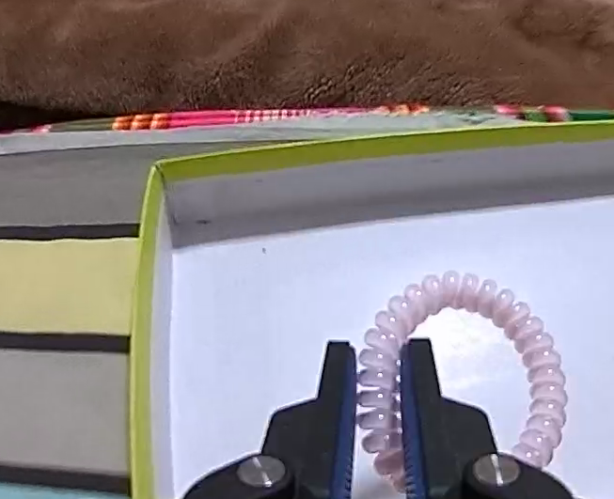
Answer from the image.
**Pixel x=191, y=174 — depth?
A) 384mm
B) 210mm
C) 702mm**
B)

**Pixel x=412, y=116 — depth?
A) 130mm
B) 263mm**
B)

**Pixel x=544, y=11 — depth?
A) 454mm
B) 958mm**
A)

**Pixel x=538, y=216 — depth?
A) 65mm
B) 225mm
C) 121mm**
B)

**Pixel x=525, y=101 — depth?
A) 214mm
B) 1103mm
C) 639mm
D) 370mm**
D)

